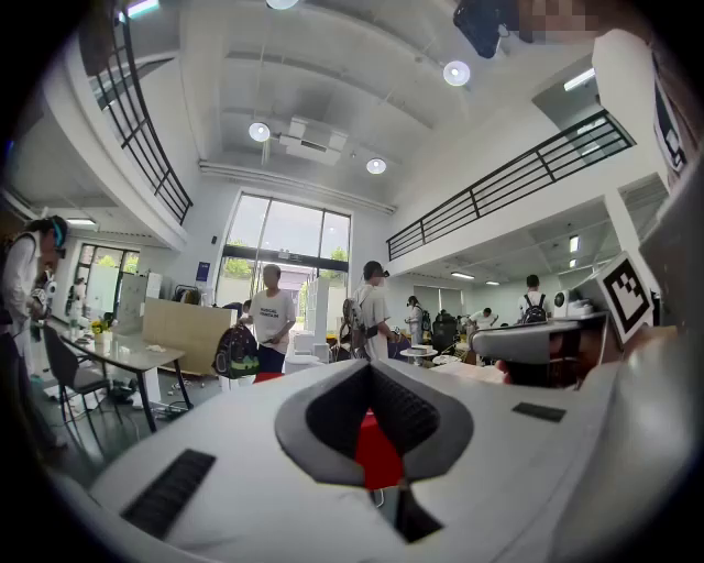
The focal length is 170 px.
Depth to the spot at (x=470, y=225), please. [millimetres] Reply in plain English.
The spot at (x=470, y=225) sits 2634 millimetres from the camera.
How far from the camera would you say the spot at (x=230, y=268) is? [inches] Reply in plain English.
The spot at (x=230, y=268) is at a depth of 127.4 inches.
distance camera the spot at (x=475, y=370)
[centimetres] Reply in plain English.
From where the picture was taken, the spot at (x=475, y=370) is about 107.1 centimetres away.
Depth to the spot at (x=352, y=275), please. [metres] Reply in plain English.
Seen from the camera, the spot at (x=352, y=275) lies at a depth of 4.236 metres.
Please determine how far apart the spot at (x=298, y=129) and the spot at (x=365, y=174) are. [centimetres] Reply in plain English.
The distance separating the spot at (x=298, y=129) and the spot at (x=365, y=174) is roughly 231.3 centimetres.
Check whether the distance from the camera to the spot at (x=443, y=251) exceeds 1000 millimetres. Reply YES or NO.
YES
